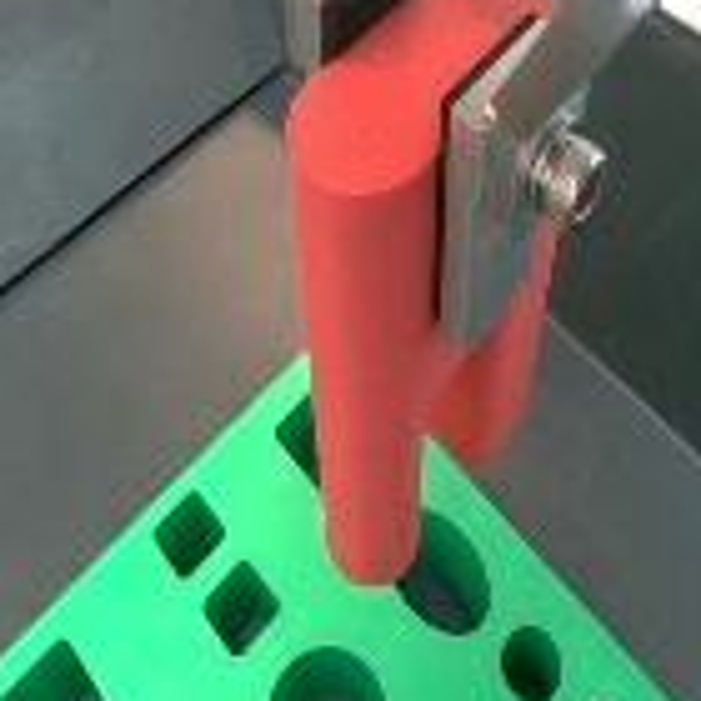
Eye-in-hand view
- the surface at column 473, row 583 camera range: 37.5cm.
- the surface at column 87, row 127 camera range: 52.2cm.
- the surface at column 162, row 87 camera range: 55.0cm.
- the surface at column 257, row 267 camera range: 50.9cm.
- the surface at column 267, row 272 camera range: 50.7cm.
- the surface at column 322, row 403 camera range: 14.9cm.
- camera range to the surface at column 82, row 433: 45.5cm.
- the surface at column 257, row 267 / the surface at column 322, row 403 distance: 36.8cm.
